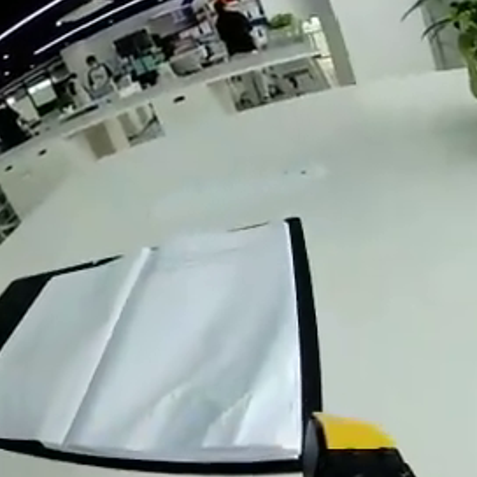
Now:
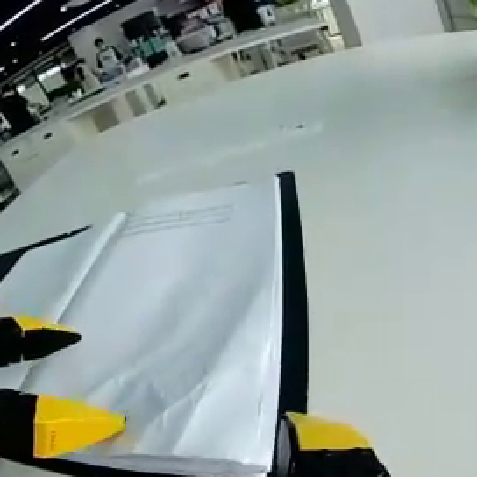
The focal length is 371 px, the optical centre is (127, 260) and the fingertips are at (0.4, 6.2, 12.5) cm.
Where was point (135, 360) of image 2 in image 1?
[187, 377]
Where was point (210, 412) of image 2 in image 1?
[258, 413]
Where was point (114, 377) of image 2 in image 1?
[171, 390]
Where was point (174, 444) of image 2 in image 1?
[235, 438]
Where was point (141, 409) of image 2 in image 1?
[200, 414]
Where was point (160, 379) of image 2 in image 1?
[212, 391]
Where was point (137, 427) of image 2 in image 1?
[200, 427]
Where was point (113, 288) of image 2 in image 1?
[154, 318]
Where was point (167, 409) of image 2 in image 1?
[224, 412]
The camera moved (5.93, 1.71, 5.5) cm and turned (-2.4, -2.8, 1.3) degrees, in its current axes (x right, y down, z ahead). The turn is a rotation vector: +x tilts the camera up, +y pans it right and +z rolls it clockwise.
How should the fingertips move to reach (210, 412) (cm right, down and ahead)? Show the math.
Same point in image 1: (258, 413)
Lens distortion: too large to triangulate
Depth ≈ 16.4 cm
Right of the camera ≈ 4.0 cm
Down from the camera ≈ 7.3 cm
From the fingertips = (right, down, depth) - fingertips = (4.0, 7.3, 16.4) - (0.4, 6.2, 12.5) = (3.6, 1.1, 3.9) cm
Would closing now pinch that exact spot? no
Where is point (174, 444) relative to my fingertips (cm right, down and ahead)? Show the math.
Same point in image 1: (235, 438)
Lens distortion: too large to triangulate
Depth ≈ 15.9 cm
Right of the camera ≈ 2.2 cm
Down from the camera ≈ 8.7 cm
From the fingertips = (right, down, depth) - fingertips = (2.2, 8.7, 15.9) - (0.4, 6.2, 12.5) = (1.8, 2.5, 3.4) cm
Would closing now pinch that exact spot? no
